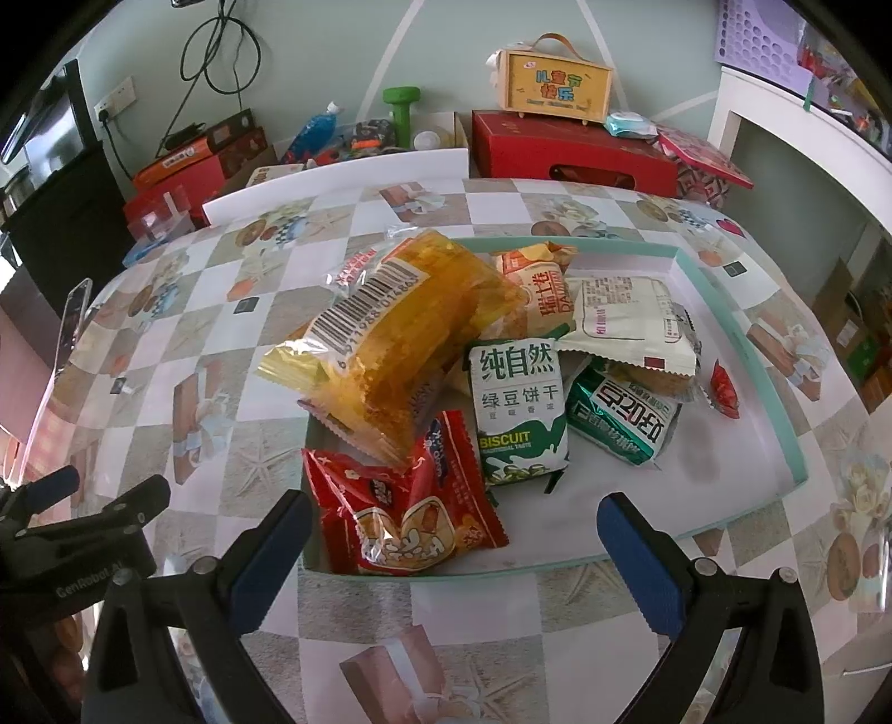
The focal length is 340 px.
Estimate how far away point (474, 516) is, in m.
0.146
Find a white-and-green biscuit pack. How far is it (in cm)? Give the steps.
Location: (521, 412)
Edges: (509, 341), (529, 478)
Apparent size = √((529 - 509)² + (478 - 341)²) = 138 px
Actual size ≈ 6.3 cm
Depth = focal length × actual size / apparent size = 340 × 6.3 / 138 = 15.5 cm
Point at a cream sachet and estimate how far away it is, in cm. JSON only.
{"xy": [625, 323], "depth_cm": 13.9}
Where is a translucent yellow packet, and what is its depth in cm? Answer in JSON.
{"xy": [401, 345], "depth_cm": 11.9}
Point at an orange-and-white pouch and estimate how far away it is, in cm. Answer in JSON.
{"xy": [538, 283], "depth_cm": 20.1}
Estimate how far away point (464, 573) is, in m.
0.149
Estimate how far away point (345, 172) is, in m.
0.375
